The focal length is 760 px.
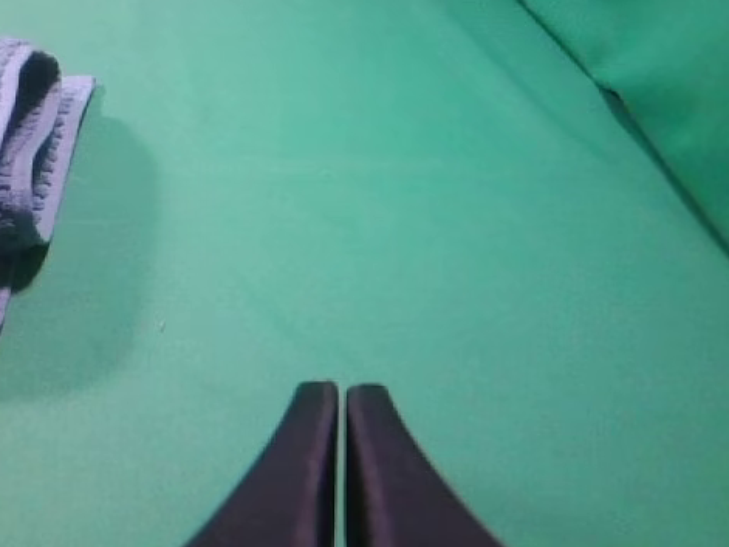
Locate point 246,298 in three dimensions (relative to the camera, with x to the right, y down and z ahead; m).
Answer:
(-0.049, 0.010, 0.316)

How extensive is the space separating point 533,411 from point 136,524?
0.14m

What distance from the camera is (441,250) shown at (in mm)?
350

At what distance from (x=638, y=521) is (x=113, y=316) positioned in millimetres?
202

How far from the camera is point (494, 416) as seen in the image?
285mm

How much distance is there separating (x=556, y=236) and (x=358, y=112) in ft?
0.45

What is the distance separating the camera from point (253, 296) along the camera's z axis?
317 mm

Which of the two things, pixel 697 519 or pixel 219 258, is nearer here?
pixel 697 519

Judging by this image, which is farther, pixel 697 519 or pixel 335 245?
pixel 335 245

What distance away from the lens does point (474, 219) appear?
369 mm

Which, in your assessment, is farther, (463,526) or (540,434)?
(540,434)

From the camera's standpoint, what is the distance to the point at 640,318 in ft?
1.08

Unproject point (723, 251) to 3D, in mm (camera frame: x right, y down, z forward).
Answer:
(168, -11, 368)

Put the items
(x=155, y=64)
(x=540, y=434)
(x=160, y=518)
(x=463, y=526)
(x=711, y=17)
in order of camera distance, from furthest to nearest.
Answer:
1. (x=155, y=64)
2. (x=711, y=17)
3. (x=540, y=434)
4. (x=160, y=518)
5. (x=463, y=526)

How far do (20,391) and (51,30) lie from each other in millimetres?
290

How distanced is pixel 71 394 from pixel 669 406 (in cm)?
21.9

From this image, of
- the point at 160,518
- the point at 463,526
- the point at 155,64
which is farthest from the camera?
the point at 155,64

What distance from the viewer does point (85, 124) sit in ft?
1.31

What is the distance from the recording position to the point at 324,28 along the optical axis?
1.672 feet

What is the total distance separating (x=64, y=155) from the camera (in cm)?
36.8

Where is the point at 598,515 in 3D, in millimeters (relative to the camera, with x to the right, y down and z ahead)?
(76, 78, 260)

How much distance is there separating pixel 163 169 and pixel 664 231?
0.25m

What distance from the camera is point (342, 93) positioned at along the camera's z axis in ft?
1.47
